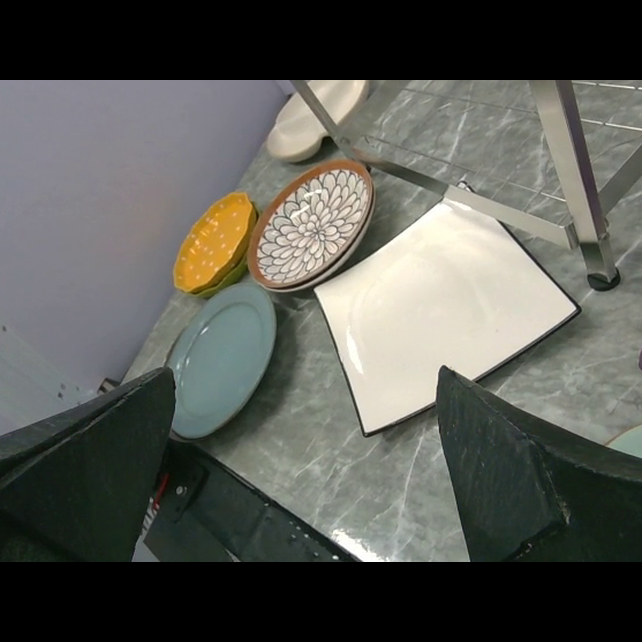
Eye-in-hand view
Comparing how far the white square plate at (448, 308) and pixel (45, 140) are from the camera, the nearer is the white square plate at (448, 308).
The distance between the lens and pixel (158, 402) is one hundred thirty-four millimetres.
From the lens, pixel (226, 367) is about six hundred two millimetres away.
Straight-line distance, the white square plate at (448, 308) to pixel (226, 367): three hundred five millimetres.
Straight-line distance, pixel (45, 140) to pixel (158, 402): seven hundred fifty-eight millimetres.
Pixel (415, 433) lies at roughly four hundred eighteen millimetres from the camera.
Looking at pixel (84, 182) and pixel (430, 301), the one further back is pixel (84, 182).
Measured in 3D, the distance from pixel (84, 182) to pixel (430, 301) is six hundred twenty-five millimetres.
